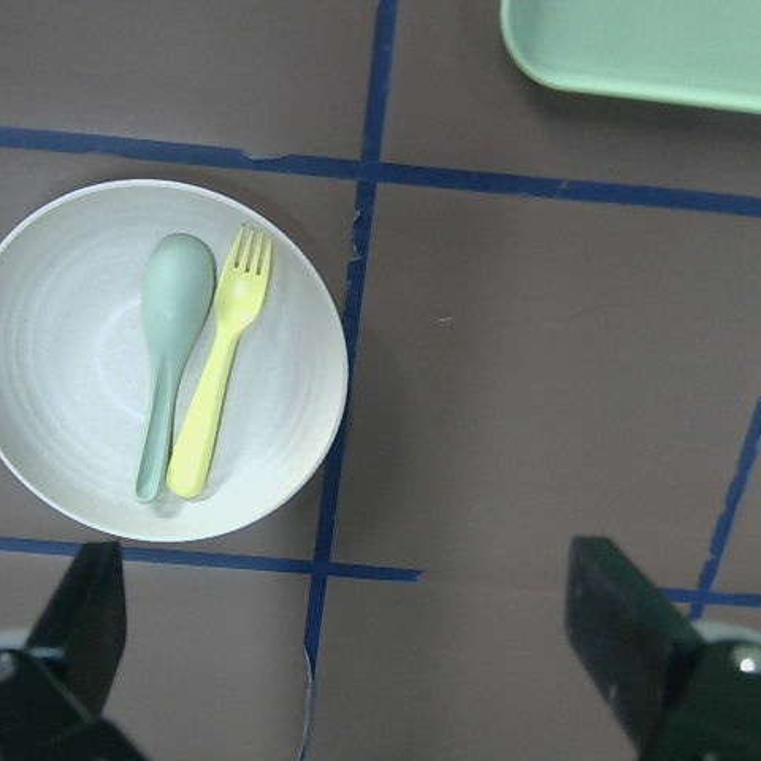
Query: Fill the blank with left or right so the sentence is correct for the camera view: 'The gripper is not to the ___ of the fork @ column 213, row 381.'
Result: left
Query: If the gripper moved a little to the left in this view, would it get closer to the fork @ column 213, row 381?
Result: yes
